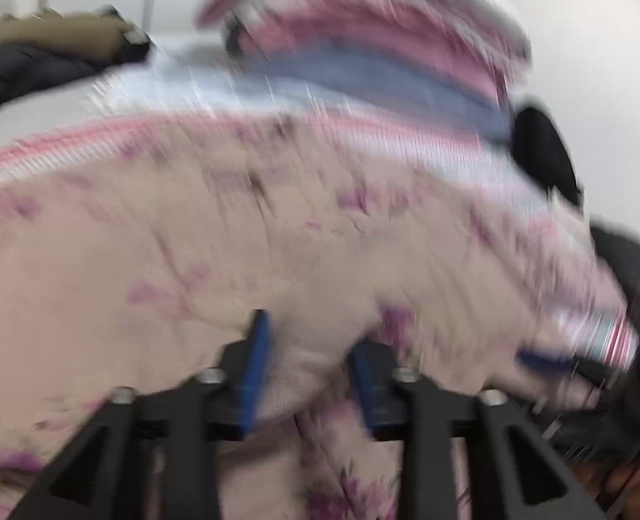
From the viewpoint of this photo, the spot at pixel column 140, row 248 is 0.191 m away.
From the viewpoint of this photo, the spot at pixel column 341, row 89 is 0.560 m away.
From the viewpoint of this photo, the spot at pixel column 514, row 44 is 0.517 m away.
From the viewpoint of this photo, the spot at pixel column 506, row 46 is 0.521 m away.
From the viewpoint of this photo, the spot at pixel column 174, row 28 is 1.083 m away.
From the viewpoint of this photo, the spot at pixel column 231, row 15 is 0.421 m away.
